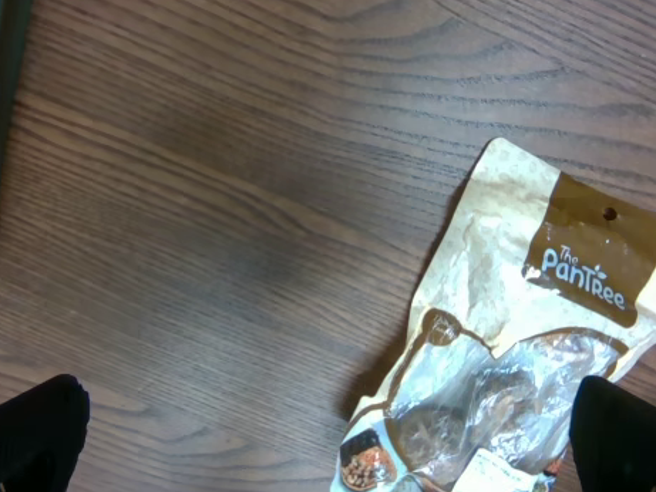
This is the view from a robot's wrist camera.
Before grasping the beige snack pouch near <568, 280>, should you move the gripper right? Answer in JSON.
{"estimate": true}
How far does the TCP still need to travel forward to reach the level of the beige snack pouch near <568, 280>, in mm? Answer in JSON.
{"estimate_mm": 139}
